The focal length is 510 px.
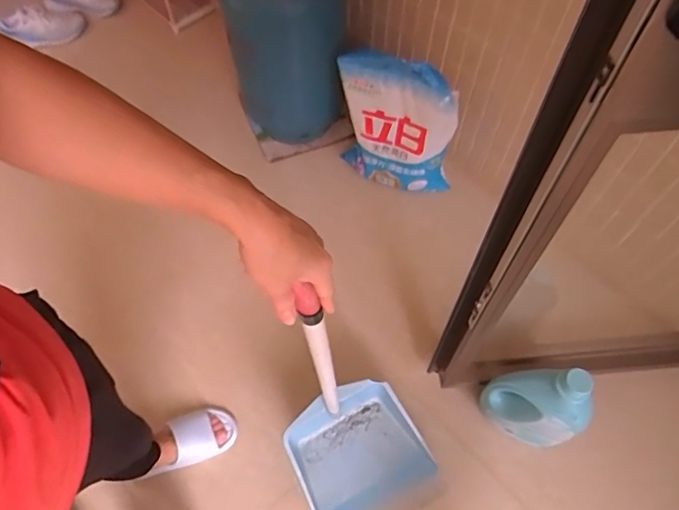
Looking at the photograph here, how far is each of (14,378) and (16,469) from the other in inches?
2.23

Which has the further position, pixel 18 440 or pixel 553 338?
pixel 553 338

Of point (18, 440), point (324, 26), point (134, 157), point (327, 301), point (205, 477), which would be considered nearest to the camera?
point (18, 440)

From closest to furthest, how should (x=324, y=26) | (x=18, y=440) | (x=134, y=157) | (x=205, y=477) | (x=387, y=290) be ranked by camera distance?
(x=18, y=440) < (x=134, y=157) < (x=205, y=477) < (x=324, y=26) < (x=387, y=290)

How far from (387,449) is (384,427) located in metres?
0.044

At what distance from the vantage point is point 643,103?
416 mm

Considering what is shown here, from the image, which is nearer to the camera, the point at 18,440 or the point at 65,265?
the point at 18,440

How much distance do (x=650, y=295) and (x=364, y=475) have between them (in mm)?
774

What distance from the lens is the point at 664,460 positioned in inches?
45.50

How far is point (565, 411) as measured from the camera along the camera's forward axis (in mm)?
938

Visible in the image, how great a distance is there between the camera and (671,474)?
1142 mm

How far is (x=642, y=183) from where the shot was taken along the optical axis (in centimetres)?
107.0

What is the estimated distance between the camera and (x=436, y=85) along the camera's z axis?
1.204m

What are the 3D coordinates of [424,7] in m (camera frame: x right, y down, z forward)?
(0.207, -0.602, 1.242)

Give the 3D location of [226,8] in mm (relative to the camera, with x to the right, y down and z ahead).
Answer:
(-276, -601, 1245)

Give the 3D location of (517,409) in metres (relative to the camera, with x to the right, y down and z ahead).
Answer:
(0.363, 0.314, 1.037)

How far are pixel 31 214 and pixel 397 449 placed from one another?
97.3 centimetres

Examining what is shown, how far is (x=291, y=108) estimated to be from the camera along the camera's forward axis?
4.683ft

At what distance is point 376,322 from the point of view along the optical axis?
4.239 ft

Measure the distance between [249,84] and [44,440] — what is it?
1.232 metres

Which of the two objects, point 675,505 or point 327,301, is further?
point 675,505

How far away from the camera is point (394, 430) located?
41.37 inches

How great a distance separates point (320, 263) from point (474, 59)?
1.010 meters
